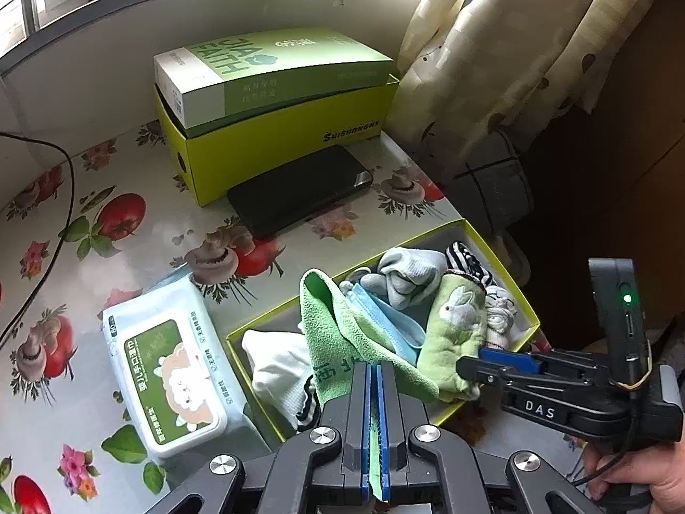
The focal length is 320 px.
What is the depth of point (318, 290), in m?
0.132
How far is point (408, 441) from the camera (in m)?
0.079
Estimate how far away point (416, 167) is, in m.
0.415
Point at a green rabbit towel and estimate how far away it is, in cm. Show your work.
Position in the image: (456, 329)
Edges: (445, 401), (460, 272)
Size in the image = sqrt((460 - 445)^2 + (401 - 272)^2) = 130 px
Physical size: about 11.5 cm
Depth = focal length * physical size / size in the image = 320 * 11.5 / 130 = 28.3 cm
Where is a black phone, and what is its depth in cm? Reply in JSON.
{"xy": [288, 194], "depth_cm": 33.6}
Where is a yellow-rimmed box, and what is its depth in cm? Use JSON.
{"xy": [274, 429], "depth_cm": 21.7}
